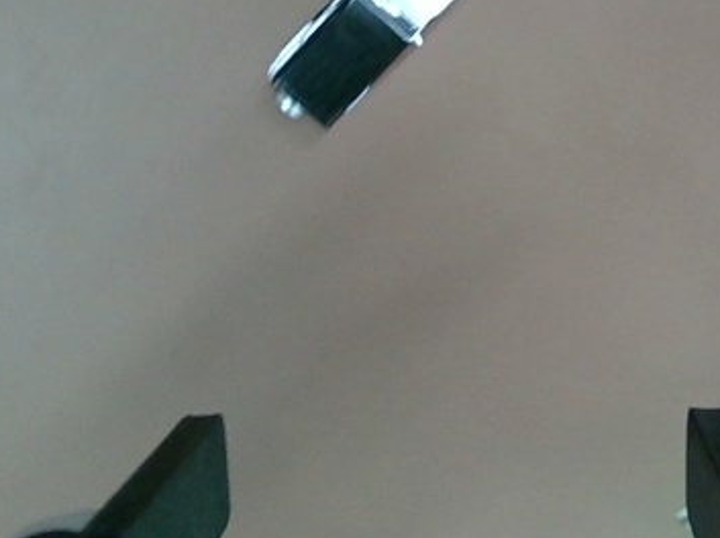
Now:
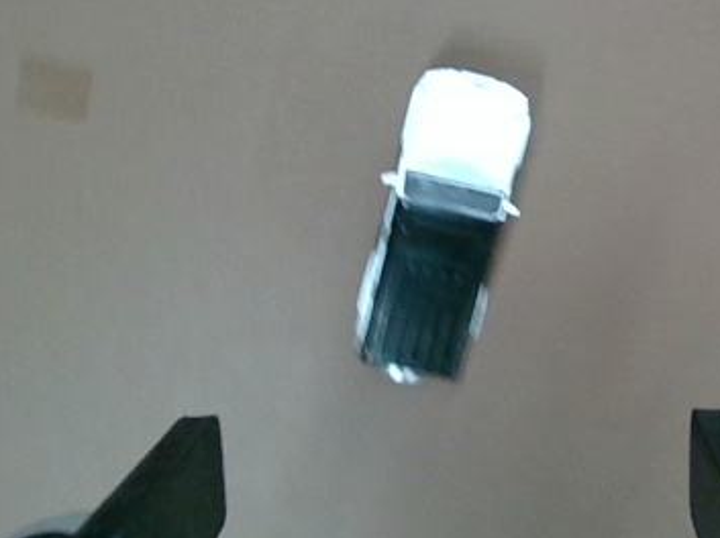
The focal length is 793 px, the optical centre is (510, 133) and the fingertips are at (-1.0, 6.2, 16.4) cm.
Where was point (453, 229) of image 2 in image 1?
[377, 32]
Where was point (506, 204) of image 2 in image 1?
[417, 35]
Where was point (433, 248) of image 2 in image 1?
[357, 36]
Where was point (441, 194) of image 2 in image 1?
[379, 6]
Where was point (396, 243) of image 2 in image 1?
[334, 21]
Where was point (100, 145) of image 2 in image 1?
out of view
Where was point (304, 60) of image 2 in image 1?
out of view
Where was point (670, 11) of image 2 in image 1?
out of view
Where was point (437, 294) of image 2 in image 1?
[344, 67]
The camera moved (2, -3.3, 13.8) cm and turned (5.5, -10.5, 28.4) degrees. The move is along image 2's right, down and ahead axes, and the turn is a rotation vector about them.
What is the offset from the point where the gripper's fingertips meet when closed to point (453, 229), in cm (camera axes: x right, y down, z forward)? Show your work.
Match in image 1: (377, 32)
Lens distortion: small
With the camera's turn undone = (377, 32) rotated by (-5.5, 10.5, -28.4) degrees = (505, 146)
Disparity in y = 146 - 229 = -83 px
Pixels from centre = 146 - 133 = 13 px
Depth = (focal length * move down - pixels from centre * move ahead) / disparity = (793 * (-3.3) - 13 * 13.8) / (-83) = (-2616.9 - 179.4) / (-83) = -2796.3 / (-83) = 33.7 cm
Right of the camera = (x - centre x) * depth / focal length = (453 - 510) * 33.7 / 793 = -2.4 cm
Down from the camera = (y - centre y) * depth / focal length = (229 - 133) * 33.7 / 793 = 4.1 cm
From the fingertips = (right, down, depth) - fingertips = (-2.4, 4.1, 33.7) - (-1.0, 6.2, 16.4) = (-1.4, -2.1, 17.3) cm
Between the fingers? no
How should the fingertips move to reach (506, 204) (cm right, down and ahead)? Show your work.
Match in image 1: (417, 35)
Lens distortion: small
With the camera's turn undone = (417, 35) rotated by (-5.5, 10.5, -28.4) degrees = (541, 129)
Disparity in y = 129 - 204 = -75 px
Pixels from centre = 129 - 133 = -4 px
Depth = (focal length * move down - pixels from centre * move ahead) / disparity = (793 * (-3.3) - (-4) * 13.8) / (-75) = (-2616.9 - (-55.2)) / (-75) = -2561.7 / (-75) = 34.2 cm
Right of the camera = (x - centre x) * depth / focal length = (506 - 510) * 34.2 / 793 = -0.2 cm
Down from the camera = (y - centre y) * depth / focal length = (204 - 133) * 34.2 / 793 = 3.1 cm
From the fingertips = (right, down, depth) - fingertips = (-0.2, 3.1, 34.2) - (-1.0, 6.2, 16.4) = (0.8, -3.1, 17.8) cm
Between the fingers? no
